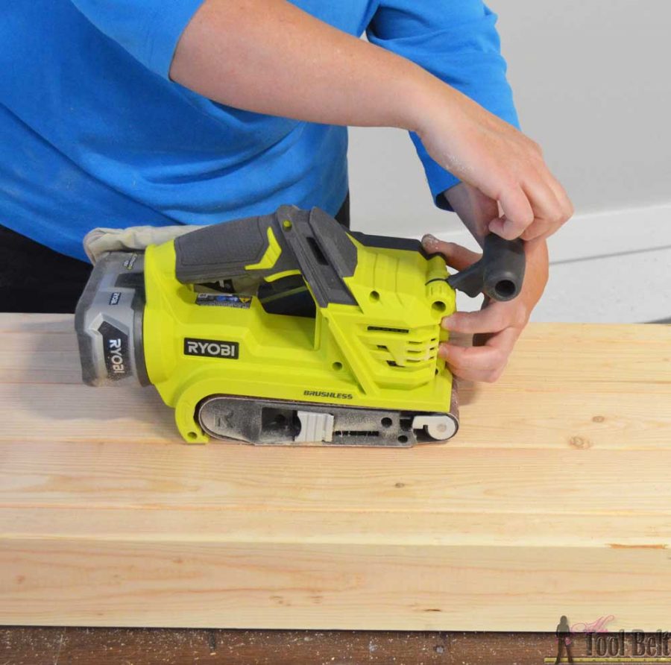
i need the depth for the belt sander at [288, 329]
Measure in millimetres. 1070 millimetres
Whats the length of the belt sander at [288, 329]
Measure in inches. 13.6 inches
